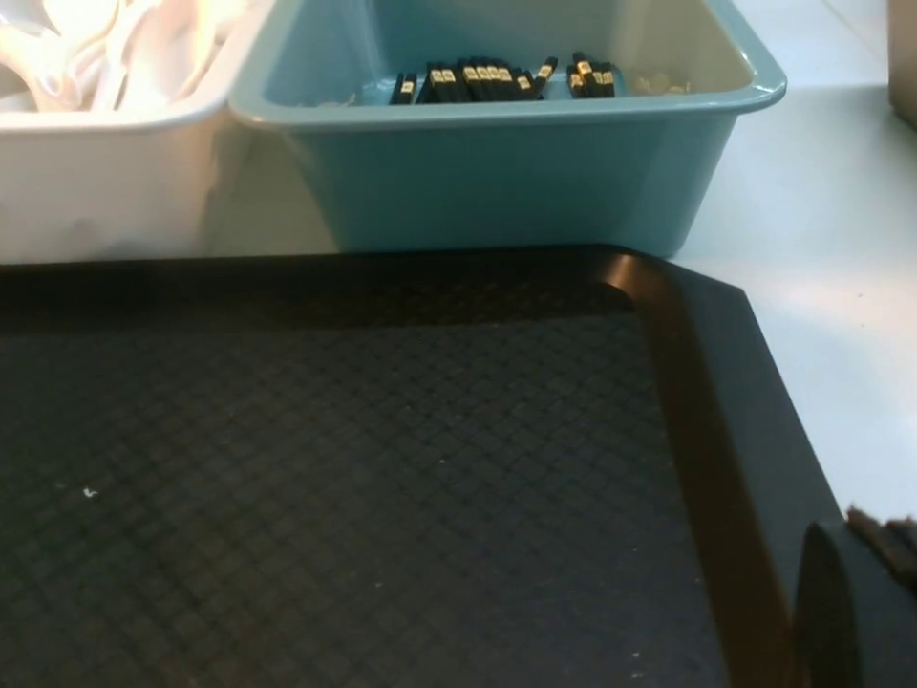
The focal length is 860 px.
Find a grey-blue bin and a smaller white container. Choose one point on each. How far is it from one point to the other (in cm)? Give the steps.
Grey-blue bin: pixel (558, 170), depth ~ 36.5 cm
Smaller white container: pixel (53, 187), depth ~ 35.7 cm
Difference in the image plane ~ 20.7 cm
Depth difference = 36.5 - 35.7 = 0.8 cm
Total distance = sqrt(difference in the image plane**2 + depth difference**2) = sqrt(20.7**2 + 0.8**2) = 20.7 cm
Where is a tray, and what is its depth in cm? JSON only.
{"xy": [436, 469], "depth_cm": 30.5}
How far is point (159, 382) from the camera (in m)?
0.340
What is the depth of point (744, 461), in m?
0.280
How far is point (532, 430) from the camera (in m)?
0.321
